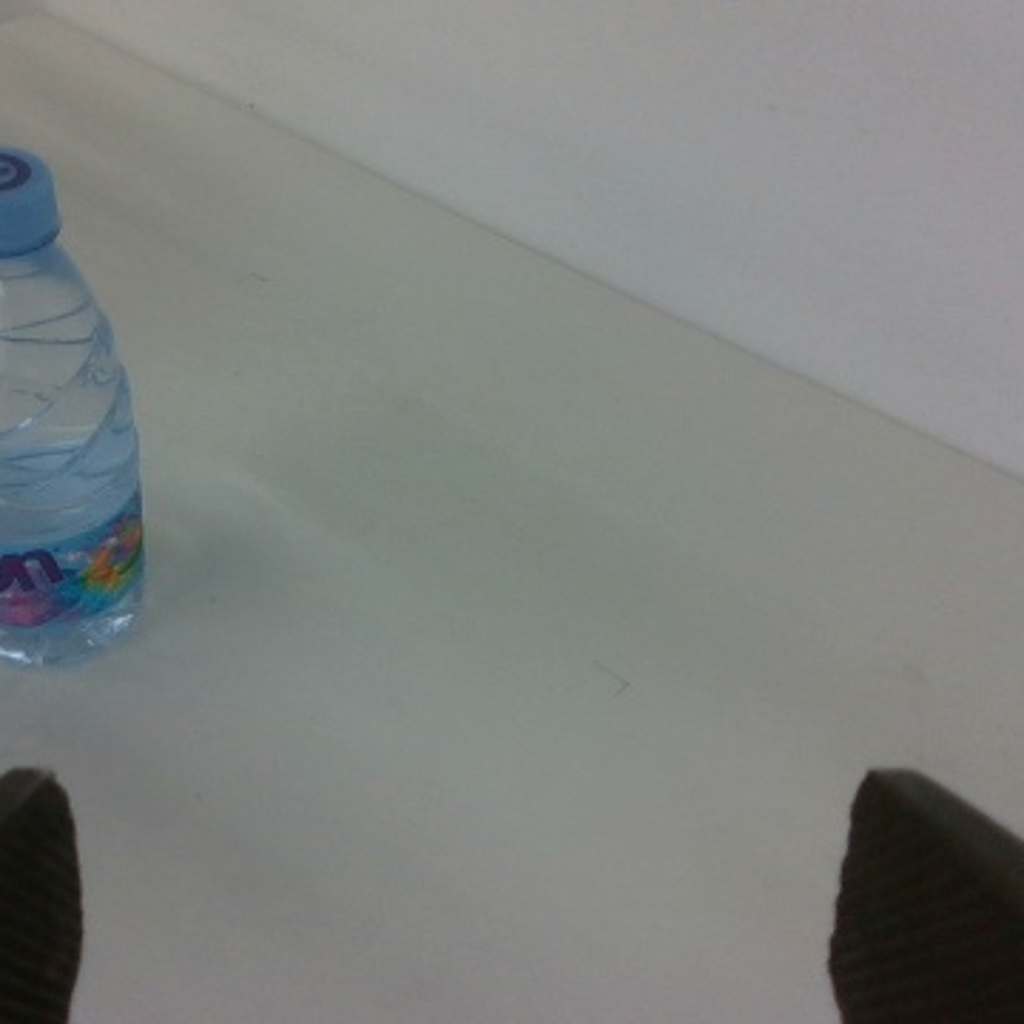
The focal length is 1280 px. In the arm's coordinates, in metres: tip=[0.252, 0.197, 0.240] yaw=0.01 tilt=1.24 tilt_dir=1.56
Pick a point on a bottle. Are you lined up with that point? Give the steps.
Bottle: pixel (32, 428)
Spot straight below the gripper: below the picture
Gap right in the picture ≈ -0.100 m
Gap up in the picture ≈ 0.218 m
Picture right, in the arm's axes = (cos(yaw), sin(yaw)) = (cos(0.01), sin(0.01)) = (1.000, 0.010)
Picture up, in the arm's axes = (-sin(yaw), cos(yaw)) = (-0.010, 1.000)
Move = gap right · picture right + gap up · picture up = -0.100 · (1.000, 0.010) + 0.218 · (-0.010, 1.000) = (-0.102, 0.217) m
New position = tip + move = (0.252, 0.197) + (-0.102, 0.217) = (0.150, 0.414) m
Length of the move = √((-0.102)² + 0.217²) = 0.240 m
Lined up (within 0.02 m)? 0.240 ≥ 0.02, so no
